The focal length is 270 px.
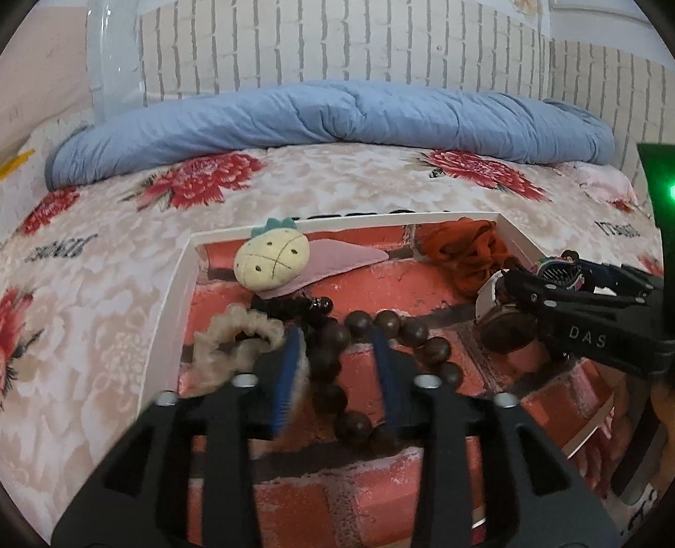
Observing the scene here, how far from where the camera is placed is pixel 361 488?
10.3 centimetres

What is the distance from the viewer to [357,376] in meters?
0.16

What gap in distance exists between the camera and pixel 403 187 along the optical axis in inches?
14.55

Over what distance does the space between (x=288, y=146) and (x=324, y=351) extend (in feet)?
1.75

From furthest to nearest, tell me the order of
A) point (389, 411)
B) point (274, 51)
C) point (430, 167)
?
point (274, 51) > point (430, 167) > point (389, 411)

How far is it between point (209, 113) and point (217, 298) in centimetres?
52.6

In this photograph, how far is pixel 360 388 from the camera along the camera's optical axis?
0.15 m

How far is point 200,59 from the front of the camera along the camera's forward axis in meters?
0.65

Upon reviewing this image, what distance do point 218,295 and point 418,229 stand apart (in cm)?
19.5

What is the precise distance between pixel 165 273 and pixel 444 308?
0.26 meters

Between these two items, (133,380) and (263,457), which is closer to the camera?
(263,457)

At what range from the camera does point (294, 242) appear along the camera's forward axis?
0.19 meters

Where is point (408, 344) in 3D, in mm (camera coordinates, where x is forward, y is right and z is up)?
(167, 47, -47)

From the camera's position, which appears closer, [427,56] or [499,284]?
[499,284]

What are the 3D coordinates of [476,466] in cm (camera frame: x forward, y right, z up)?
(10.2, 7.7, -10.7)

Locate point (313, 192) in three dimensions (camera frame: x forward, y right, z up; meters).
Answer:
(0.356, -0.033, 0.113)

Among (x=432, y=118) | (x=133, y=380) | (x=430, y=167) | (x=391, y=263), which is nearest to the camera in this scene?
(x=133, y=380)

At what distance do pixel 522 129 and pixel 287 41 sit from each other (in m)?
0.83

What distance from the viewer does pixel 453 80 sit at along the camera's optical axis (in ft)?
2.61

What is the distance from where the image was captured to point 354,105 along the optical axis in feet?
1.75

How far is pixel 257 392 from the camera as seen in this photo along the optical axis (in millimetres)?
76

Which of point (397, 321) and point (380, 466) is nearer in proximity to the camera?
point (380, 466)

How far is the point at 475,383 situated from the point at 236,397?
0.15 meters
